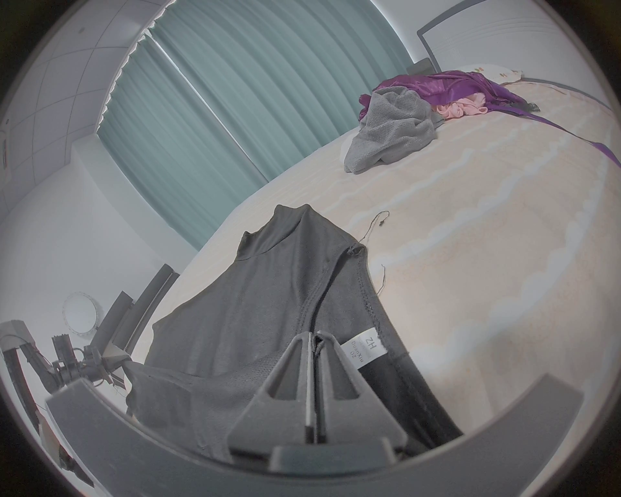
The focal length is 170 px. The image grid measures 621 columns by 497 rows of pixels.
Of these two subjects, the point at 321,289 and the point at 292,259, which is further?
the point at 292,259

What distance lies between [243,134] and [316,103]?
675mm

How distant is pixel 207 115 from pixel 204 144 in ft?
0.971

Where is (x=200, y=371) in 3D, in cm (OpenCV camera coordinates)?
(-12.4, 13.9, 14.1)

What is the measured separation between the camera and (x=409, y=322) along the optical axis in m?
0.086

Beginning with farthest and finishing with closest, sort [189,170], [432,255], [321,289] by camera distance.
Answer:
[189,170], [321,289], [432,255]

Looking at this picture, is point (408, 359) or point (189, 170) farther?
point (189, 170)

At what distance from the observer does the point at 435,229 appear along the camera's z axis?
11.8cm

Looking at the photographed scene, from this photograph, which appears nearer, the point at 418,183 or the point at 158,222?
the point at 418,183

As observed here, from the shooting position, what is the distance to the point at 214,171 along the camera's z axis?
154.9 cm

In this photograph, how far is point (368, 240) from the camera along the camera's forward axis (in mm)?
156

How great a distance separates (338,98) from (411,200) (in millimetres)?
1458

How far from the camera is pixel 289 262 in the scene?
0.639ft

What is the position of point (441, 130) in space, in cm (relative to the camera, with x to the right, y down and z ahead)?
(26.1, -23.2, 23.1)

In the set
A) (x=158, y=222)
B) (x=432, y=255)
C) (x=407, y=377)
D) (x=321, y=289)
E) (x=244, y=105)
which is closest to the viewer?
(x=407, y=377)

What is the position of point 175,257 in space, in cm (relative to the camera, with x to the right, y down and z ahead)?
(-191.0, 13.0, 197.7)

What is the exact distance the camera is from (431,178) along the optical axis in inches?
6.36

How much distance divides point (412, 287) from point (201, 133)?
79.98 inches

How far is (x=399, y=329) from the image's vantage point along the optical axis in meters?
0.086

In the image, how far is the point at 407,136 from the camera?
0.706 feet

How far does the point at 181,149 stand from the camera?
1383 mm

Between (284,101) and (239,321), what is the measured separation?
1512mm

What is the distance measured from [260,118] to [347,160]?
51.30 inches
